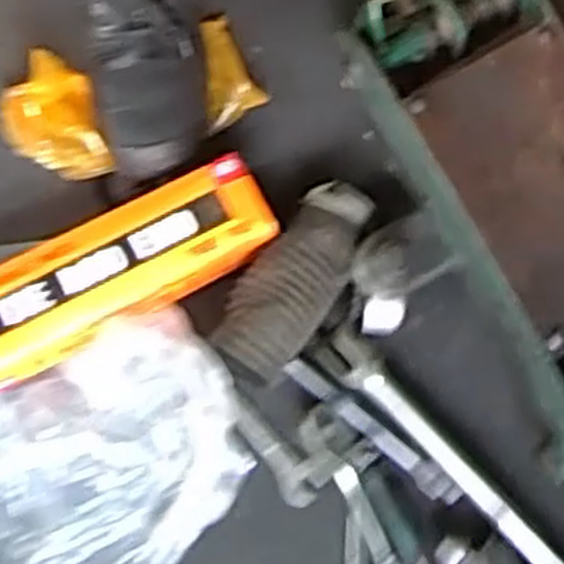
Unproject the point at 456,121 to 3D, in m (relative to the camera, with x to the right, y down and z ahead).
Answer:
(0.139, -0.128, 0.769)

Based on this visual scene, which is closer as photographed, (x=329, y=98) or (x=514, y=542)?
(x=514, y=542)

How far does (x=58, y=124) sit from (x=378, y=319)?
32.1 cm

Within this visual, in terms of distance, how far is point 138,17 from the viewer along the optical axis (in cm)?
81.8

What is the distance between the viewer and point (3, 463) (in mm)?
823

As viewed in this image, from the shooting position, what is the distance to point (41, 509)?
32.25 inches

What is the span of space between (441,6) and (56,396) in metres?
0.461

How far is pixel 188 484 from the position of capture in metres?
0.791

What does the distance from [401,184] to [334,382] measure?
0.603ft

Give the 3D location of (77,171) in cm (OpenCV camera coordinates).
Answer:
(-17.7, -9.6, 84.1)

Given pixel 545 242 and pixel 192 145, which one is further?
pixel 192 145

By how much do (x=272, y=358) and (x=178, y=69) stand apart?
10.26 inches

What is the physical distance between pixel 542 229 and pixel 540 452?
18.8 centimetres

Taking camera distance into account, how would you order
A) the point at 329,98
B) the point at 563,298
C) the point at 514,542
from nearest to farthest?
the point at 563,298
the point at 514,542
the point at 329,98

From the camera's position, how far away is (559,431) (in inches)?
31.04

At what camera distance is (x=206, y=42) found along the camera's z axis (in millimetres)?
868

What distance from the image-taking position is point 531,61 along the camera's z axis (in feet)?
2.562

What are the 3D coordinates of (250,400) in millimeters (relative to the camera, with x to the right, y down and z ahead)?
(-28, 104, 853)

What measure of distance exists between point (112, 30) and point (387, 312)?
333 mm

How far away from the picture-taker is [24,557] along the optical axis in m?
0.794

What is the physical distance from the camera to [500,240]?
75.9 cm

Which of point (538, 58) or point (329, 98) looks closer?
point (538, 58)

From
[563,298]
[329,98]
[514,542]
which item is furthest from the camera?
[329,98]
